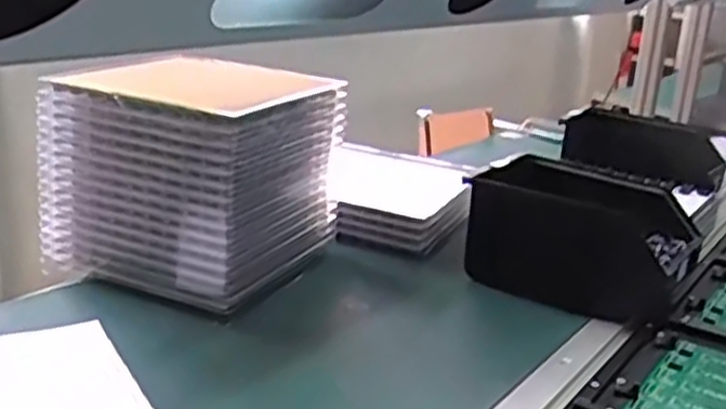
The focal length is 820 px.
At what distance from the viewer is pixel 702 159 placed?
44.51 inches

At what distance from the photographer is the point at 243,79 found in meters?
0.92

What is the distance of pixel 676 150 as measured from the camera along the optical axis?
44.41 inches

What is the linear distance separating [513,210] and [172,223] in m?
0.35

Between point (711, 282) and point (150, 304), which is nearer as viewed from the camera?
point (150, 304)

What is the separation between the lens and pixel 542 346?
0.77 metres

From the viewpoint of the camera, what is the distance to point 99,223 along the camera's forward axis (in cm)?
81.1

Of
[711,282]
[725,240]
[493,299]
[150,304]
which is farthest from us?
[725,240]

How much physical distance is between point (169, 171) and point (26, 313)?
19.1 centimetres

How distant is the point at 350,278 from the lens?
88.9 cm

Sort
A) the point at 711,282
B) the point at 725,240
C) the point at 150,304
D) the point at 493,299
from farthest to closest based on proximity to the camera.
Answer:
the point at 725,240, the point at 711,282, the point at 493,299, the point at 150,304

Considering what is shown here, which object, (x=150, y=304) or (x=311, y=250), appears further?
(x=311, y=250)

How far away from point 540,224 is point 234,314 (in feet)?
1.09

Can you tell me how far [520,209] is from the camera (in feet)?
2.85

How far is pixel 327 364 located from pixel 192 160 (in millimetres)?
221

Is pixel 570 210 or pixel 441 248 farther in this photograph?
pixel 441 248

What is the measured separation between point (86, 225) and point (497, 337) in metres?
0.42

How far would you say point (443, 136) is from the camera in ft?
5.67

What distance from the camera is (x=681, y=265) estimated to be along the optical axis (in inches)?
32.98

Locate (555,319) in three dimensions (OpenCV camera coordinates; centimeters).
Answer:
(18.9, 11.3, 81.3)

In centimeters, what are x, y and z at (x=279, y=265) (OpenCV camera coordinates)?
(-8.7, 6.4, 85.5)

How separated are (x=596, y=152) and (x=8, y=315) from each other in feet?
2.61

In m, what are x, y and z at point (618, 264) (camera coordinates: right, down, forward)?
(0.258, 0.061, 0.839)
